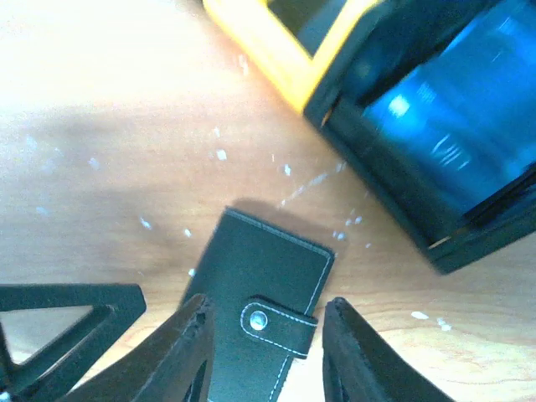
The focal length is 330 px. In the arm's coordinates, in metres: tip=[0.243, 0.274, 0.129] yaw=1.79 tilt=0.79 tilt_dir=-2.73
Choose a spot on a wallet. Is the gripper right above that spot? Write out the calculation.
Wallet: at (263, 275)
Spot straight below the gripper: (306, 304)
Gap right in the picture: about -0.024 m
Gap up in the picture: about 0.016 m
Picture right, in the arm's axes = (cos(yaw), sin(yaw)) = (cos(1.79), sin(1.79)) = (-0.217, 0.976)
Picture up, in the arm's axes = (-sin(yaw), cos(yaw)) = (-0.976, -0.217)
Move = gap right * picture right + gap up * picture up = -0.024 * (-0.217, 0.976) + 0.016 * (-0.976, -0.217) = (-0.010, -0.027) m
New position = tip + move = (0.243, 0.274) + (-0.010, -0.027) = (0.233, 0.247) m
Distance to move = sqrt((-0.010)^2 + (-0.027)^2) = 0.029 m
Lined up (within 0.02 m)? 0.029 >= 0.02, so no
